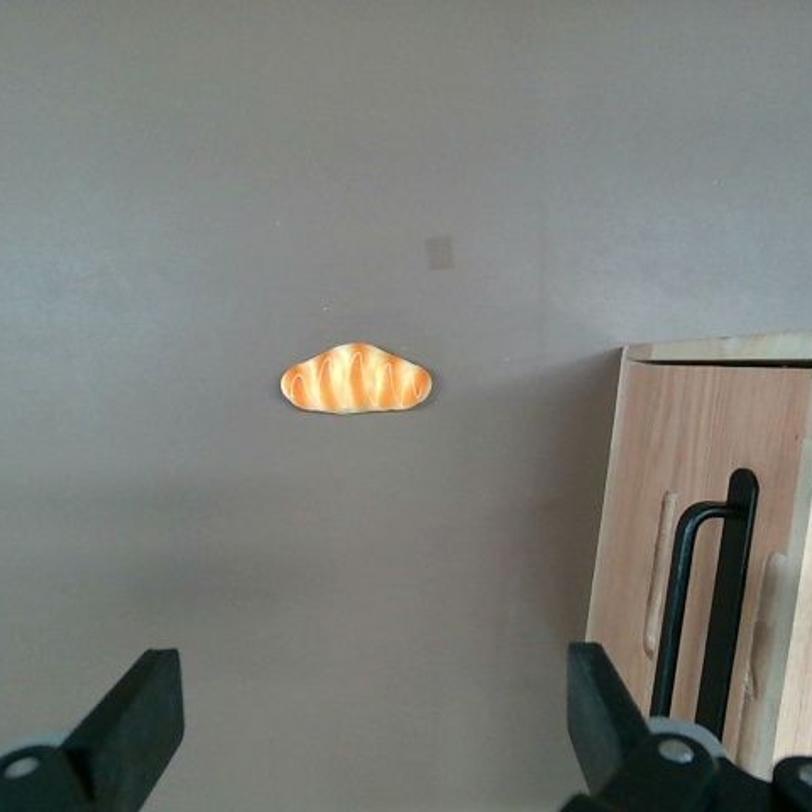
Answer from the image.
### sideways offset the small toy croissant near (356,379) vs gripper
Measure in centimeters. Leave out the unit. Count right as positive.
-4.2

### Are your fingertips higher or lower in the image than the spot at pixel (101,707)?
higher

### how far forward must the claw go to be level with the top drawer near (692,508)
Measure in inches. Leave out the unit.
7.7

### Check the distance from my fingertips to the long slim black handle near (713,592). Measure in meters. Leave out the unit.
0.308

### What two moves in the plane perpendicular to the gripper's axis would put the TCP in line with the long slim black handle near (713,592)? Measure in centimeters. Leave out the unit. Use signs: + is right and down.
(19.3, 9.4)

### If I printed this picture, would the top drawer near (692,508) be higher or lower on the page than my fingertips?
higher

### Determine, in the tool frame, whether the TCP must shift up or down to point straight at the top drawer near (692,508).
down

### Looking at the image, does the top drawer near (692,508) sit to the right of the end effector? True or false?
true

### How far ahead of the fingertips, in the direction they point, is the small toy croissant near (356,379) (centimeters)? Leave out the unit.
42.8

